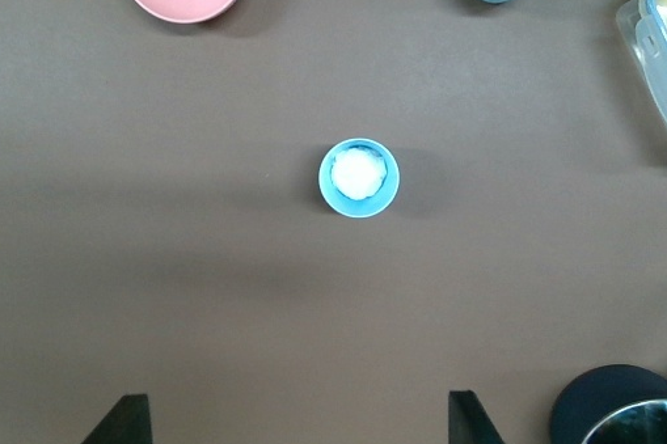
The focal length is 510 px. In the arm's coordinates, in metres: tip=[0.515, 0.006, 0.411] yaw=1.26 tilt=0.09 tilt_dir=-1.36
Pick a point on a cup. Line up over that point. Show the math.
Cup: at (364, 206)
Where the gripper would land: (349, 214)
Gap right in the picture: about 0.016 m
Gap up in the picture: about 0.007 m
Picture right, in the arm's axes = (cos(yaw), sin(yaw)) = (cos(1.26), sin(1.26)) = (0.306, 0.952)
Picture up, in the arm's axes = (-sin(yaw), cos(yaw)) = (-0.952, 0.306)
Move = gap right * picture right + gap up * picture up = 0.016 * (0.306, 0.952) + 0.007 * (-0.952, 0.306) = (-0.002, 0.017) m
Goal = tip + move = (0.515, 0.006) + (-0.002, 0.017) = (0.513, 0.023) m
Distance to move = sqrt((-0.002)^2 + 0.017^2) = 0.017 m
Lined up already (within 0.02 m)? 0.017 < 0.02, so yes
